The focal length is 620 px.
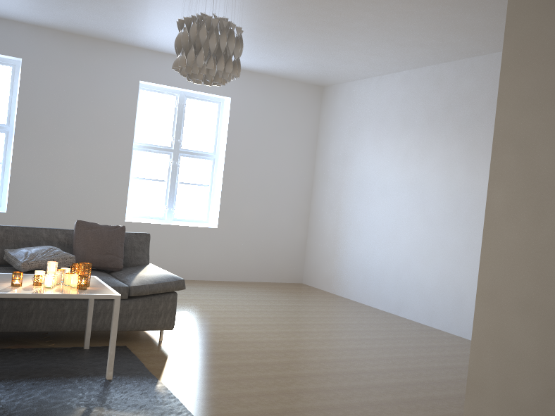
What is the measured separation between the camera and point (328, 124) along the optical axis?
28.1 feet

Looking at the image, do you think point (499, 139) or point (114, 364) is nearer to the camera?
point (499, 139)

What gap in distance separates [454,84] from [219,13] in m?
2.53

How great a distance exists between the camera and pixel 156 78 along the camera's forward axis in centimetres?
769

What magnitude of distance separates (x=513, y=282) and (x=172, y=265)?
736 cm

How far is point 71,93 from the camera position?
7247 mm

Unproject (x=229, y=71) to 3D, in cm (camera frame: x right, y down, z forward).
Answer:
(-24, -70, 319)

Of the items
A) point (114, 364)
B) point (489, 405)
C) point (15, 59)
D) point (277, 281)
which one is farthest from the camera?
point (277, 281)

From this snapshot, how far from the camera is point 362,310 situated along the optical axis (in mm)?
7071

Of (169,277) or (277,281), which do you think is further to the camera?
(277,281)

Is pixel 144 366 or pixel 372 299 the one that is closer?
pixel 144 366

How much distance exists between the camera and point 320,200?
860cm

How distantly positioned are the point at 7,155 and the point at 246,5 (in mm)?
3504

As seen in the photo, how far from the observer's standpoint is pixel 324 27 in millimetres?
5789

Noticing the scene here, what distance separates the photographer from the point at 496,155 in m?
0.82

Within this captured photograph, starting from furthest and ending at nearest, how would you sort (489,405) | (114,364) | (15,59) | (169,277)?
(15,59)
(169,277)
(114,364)
(489,405)

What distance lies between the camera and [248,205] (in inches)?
329

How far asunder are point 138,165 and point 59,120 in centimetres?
112

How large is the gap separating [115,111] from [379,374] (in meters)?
4.69

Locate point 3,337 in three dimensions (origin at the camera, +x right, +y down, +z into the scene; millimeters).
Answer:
(-1902, 899, 4411)

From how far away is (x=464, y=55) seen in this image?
6.19 m

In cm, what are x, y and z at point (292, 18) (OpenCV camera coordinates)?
(14, -171, 561)

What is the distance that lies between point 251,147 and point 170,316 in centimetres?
400
